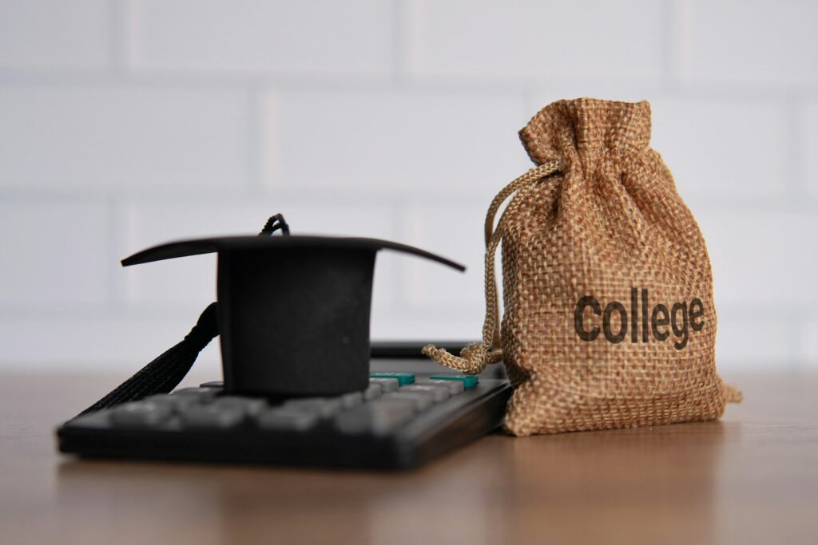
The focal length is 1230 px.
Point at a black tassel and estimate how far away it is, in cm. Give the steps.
Position in the image: (176, 354)
Edge pixels: (80, 415), (287, 226)
Apparent span = √((287 - 80)² + (415 - 226)²) = 280 px
Physical span ≈ 10.2 cm
Distance = focal length × physical span / apparent span = 1230 × 10.2 / 280 = 44.8 cm
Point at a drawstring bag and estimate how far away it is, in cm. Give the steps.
Position in the image: (598, 282)
Edge pixels: (581, 99), (610, 428)
Apparent span = √((610 - 581)² + (428 - 99)²) = 330 px
Physical span ≈ 11.9 cm
Distance = focal length × physical span / apparent span = 1230 × 11.9 / 330 = 44.4 cm
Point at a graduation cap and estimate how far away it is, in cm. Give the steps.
Position in the image: (277, 312)
Edge pixels: (91, 407), (461, 266)
Apparent span = √((461 - 91)² + (407 - 266)²) = 396 px
Physical span ≈ 12.8 cm
Distance = focal length × physical span / apparent span = 1230 × 12.8 / 396 = 39.8 cm
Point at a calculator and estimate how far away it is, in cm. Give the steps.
Position in the image: (299, 422)
Edge pixels: (57, 436), (502, 412)
Apparent span = √((502 - 57)² + (436 - 412)²) = 446 px
Physical span ≈ 13.0 cm
Distance = focal length × physical span / apparent span = 1230 × 13.0 / 446 = 35.9 cm
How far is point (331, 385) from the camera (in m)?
0.396
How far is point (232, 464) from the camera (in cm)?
35.7
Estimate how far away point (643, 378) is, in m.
0.435
